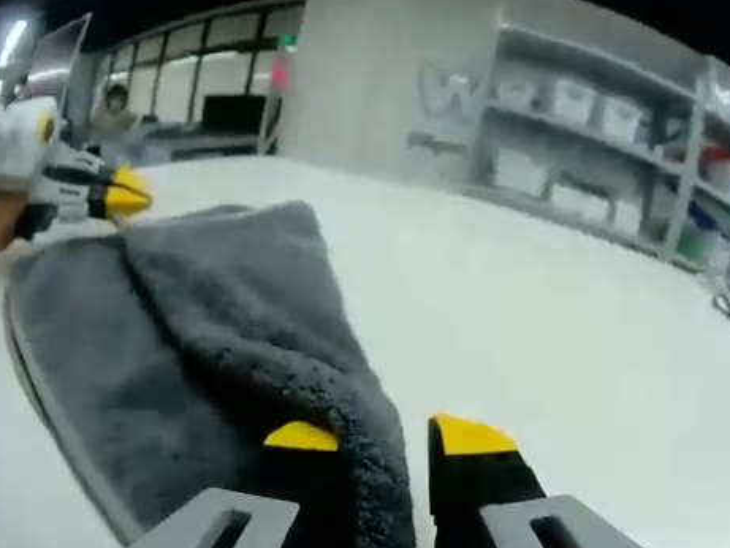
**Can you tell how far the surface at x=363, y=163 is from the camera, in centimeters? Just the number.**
282.1

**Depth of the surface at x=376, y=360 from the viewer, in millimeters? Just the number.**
208

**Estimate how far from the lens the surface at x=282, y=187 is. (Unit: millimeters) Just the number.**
629

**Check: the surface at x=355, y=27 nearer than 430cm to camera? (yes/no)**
yes

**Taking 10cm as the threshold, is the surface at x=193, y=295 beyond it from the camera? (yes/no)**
yes

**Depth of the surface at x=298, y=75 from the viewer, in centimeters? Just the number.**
257.3

